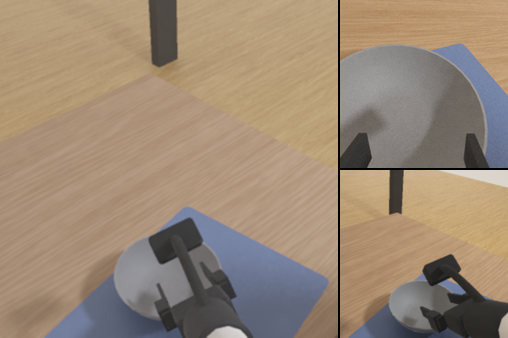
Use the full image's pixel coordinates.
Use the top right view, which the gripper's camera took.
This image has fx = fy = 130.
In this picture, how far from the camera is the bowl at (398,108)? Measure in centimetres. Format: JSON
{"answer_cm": 17.2}

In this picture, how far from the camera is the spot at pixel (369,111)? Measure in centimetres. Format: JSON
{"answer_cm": 16.3}

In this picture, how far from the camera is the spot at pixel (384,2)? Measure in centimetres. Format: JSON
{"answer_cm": 29.6}

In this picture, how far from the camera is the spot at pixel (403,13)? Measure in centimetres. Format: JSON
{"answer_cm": 28.9}

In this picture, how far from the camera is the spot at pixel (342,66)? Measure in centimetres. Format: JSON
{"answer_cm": 13.9}

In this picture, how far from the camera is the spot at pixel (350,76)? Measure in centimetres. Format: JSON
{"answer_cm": 15.0}

